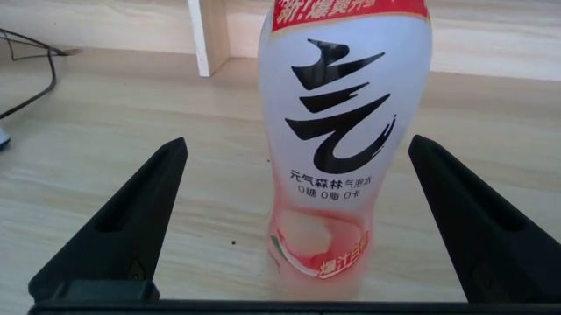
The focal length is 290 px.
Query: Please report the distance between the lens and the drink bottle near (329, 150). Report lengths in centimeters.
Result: 10.6 centimeters
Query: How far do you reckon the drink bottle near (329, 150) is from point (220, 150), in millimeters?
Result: 216 millimeters
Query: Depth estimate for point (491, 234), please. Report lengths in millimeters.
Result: 75 millimeters
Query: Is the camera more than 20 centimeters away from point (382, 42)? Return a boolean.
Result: false
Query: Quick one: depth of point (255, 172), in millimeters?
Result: 277 millimeters
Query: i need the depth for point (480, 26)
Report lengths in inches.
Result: 16.2 inches
